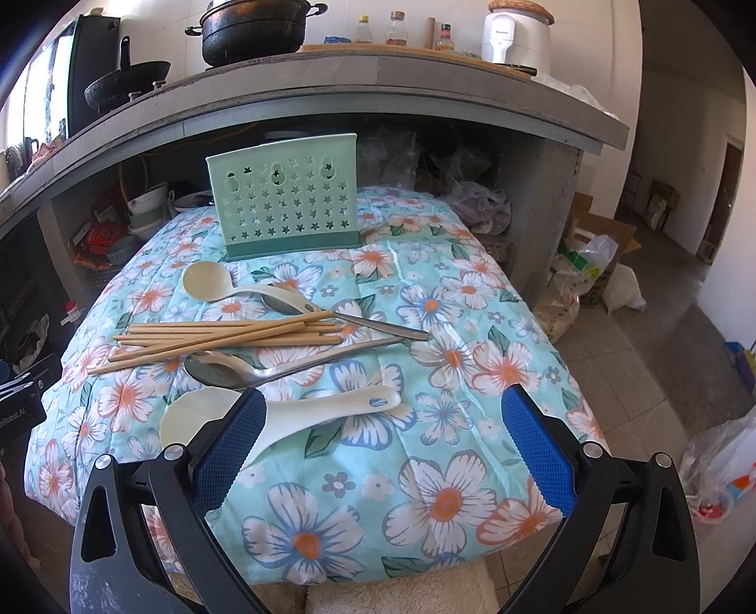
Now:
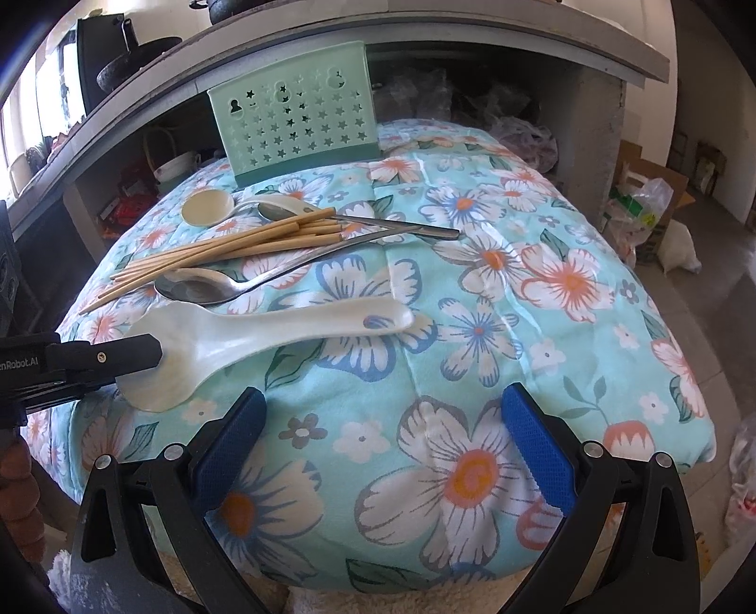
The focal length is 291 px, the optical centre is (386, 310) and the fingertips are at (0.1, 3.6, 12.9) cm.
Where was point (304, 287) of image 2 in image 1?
[322, 386]
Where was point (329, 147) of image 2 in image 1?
[315, 231]
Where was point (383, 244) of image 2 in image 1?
[375, 350]
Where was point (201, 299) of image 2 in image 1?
[227, 382]
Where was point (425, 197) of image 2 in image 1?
[400, 297]
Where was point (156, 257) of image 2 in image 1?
[162, 327]
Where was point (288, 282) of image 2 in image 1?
[309, 381]
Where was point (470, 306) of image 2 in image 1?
[437, 397]
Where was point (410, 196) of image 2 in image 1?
[388, 295]
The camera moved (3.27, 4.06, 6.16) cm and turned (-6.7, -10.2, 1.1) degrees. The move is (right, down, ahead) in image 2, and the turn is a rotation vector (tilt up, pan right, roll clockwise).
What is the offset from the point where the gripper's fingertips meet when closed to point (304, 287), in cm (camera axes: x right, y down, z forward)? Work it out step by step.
Match in image 1: (322, 386)
Lens distortion: small
Corrected for the turn = (322, 386) rotated by (6.7, 10.2, -1.1) degrees = (377, 350)
Disparity in x = 377 - 304 = 73 px
Pixels from centre = 377 - 386 = -9 px
Depth = (focal length * move right - pixels from centre * move ahead) / disparity = (291 * 3.27 - (-9) * 6.16) / 73 = (951.57 - (-55.44)) / 73 = 1007.01 / 73 = 13.8 cm
Right of the camera = (x - centre x) * depth / focal length = (304 - 386) * 13.8 / 291 = -3.9 cm
Down from the camera = (y - centre y) * depth / focal length = (287 - 310) * 13.8 / 291 = -1.1 cm
Offset = (right, down, depth) - fingertips = (-3.9, -1.1, 13.8) - (0.1, 3.6, 12.9) = (-4.0, -4.7, 0.9) cm
Between the fingers? no
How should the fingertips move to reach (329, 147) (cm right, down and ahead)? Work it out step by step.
Match in image 1: (315, 231)
Lens distortion: too large to triangulate
Estimated depth ~ 27.5 cm
Right of the camera ~ -6.1 cm
Down from the camera ~ -17.7 cm
Offset = (right, down, depth) - fingertips = (-6.1, -17.7, 27.5) - (0.1, 3.6, 12.9) = (-6.2, -21.3, 14.6) cm
Between the fingers? no
